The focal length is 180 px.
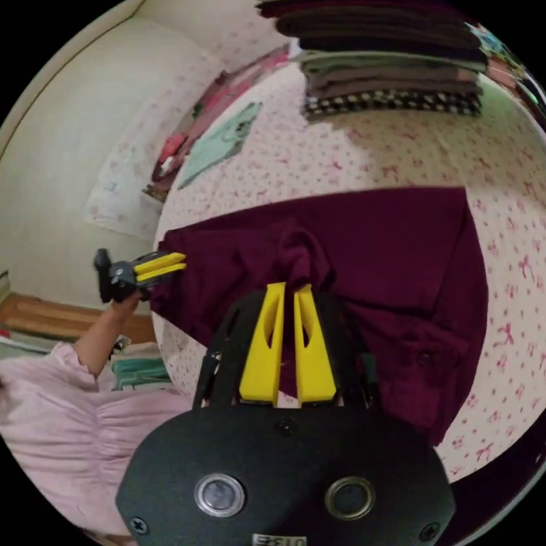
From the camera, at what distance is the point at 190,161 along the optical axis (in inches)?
24.47

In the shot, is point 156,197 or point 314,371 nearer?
point 314,371

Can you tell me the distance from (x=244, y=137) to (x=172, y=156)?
1443mm

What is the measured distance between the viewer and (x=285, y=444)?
0.036 meters

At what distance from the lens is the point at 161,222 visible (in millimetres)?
674

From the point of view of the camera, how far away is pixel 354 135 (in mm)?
224

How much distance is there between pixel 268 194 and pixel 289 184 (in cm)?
4.2

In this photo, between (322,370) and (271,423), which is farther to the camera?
(322,370)

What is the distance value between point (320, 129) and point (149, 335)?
173.9 centimetres

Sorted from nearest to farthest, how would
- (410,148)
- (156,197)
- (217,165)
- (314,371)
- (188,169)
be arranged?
(314,371), (410,148), (217,165), (188,169), (156,197)

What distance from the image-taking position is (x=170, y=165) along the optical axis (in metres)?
1.346

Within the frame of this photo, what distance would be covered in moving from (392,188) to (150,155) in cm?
212.5

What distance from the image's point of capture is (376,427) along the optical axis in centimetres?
3.7

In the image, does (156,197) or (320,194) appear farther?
(156,197)

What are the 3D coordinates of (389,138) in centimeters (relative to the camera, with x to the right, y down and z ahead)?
(16.1, -19.6, 18.8)

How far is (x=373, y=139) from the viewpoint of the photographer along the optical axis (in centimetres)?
20.3

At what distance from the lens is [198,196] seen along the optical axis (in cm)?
49.0

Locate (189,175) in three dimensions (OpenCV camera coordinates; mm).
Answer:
(-299, -350, 571)

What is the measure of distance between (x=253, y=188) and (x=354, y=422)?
0.364 m

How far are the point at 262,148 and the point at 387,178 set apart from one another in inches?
11.23

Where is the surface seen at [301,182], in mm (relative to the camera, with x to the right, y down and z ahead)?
(43, -140, 262)

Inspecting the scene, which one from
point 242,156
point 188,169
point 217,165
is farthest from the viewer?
point 188,169

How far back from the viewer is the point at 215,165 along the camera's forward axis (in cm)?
47.9
